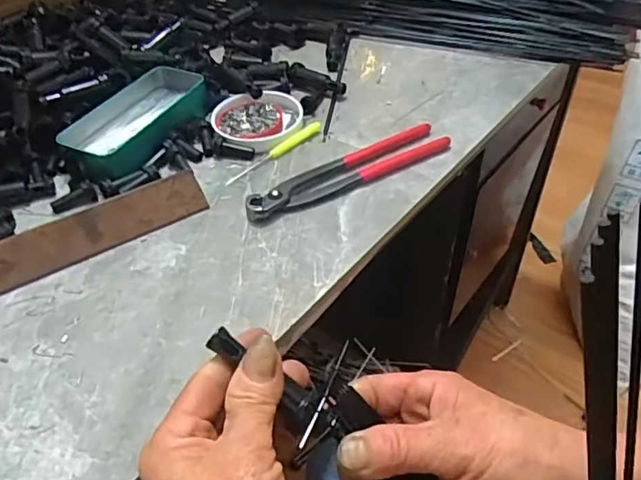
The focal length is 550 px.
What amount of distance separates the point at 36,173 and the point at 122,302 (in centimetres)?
19.9

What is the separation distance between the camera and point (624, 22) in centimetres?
66.9

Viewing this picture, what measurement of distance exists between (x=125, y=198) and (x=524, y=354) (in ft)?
3.576

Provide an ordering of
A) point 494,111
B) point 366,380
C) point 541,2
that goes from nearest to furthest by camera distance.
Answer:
point 366,380 → point 494,111 → point 541,2

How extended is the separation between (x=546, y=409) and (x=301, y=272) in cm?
104.6

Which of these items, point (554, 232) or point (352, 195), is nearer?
point (352, 195)

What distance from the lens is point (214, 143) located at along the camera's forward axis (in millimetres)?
529

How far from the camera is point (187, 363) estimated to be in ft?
1.185

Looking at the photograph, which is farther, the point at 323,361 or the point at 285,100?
the point at 323,361

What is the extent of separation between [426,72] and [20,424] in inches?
20.87

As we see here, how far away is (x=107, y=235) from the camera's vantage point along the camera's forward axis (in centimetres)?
44.2

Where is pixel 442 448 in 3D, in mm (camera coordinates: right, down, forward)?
(57, 97, 254)

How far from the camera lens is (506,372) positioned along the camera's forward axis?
1.275 m

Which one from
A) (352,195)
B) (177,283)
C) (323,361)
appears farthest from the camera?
(323,361)

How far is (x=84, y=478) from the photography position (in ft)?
1.020

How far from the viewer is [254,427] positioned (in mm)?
242

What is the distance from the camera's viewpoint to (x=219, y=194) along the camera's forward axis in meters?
0.487

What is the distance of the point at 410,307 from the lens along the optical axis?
3.207 feet

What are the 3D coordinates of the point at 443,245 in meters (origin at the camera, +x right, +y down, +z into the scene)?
(0.193, 0.009, 0.863)

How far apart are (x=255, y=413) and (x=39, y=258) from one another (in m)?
0.263

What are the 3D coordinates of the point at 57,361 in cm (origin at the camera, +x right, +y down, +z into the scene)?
(-17.6, 8.2, 36.9)

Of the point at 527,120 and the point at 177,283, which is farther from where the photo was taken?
the point at 527,120

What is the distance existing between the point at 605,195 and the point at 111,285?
3.313ft
